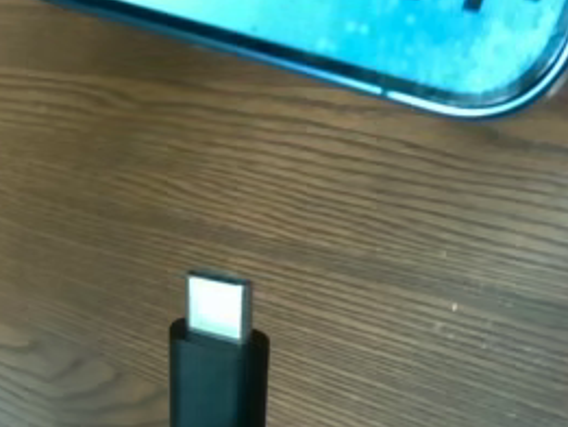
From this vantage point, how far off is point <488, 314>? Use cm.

29.6 centimeters

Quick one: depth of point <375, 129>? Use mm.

326 millimeters

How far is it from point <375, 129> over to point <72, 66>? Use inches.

7.9 inches

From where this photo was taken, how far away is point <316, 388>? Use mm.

331 millimeters

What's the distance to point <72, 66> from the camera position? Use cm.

42.1 centimeters

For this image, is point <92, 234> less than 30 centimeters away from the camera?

no

